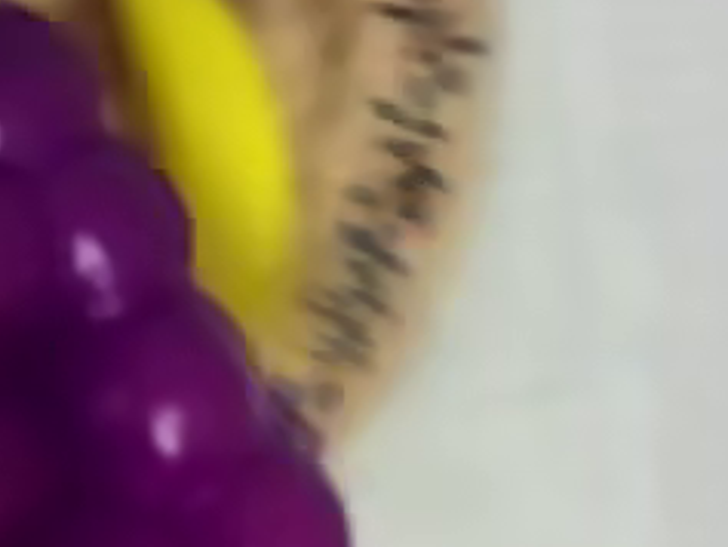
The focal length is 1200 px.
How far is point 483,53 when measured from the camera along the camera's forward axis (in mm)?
297

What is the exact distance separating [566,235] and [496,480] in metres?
0.07

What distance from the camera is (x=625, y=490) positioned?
0.34 metres

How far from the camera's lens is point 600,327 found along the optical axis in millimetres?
333

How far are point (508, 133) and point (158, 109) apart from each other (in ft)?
0.34

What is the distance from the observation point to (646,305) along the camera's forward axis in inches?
13.34

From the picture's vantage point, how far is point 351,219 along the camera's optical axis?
0.29 m

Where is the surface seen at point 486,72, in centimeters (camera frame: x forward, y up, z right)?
(29.8, 5.0, 3.2)

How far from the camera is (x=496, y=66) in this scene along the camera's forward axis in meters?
0.30

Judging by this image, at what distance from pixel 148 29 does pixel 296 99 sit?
0.05m

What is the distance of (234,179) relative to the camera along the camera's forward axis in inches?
9.62

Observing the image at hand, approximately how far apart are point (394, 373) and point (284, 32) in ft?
0.29

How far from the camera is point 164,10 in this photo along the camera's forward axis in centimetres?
24.7

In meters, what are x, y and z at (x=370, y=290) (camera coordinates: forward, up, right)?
(0.289, -0.004, 0.001)

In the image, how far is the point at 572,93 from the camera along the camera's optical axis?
318 mm

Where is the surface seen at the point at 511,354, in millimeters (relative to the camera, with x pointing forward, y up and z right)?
(321, -21, 40)
